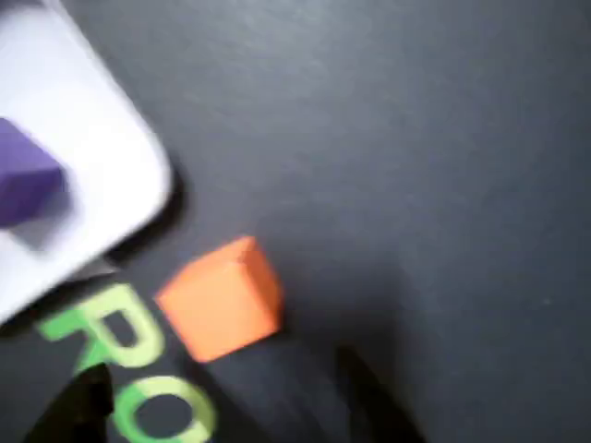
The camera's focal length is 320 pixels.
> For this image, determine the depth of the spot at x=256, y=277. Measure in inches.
about 3.8 inches
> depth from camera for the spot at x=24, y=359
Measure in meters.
about 0.130 meters
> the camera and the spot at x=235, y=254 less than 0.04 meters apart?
no
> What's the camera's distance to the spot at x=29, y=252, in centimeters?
about 11.1 centimeters
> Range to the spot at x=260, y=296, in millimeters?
about 94 millimeters
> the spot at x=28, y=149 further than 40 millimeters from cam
yes
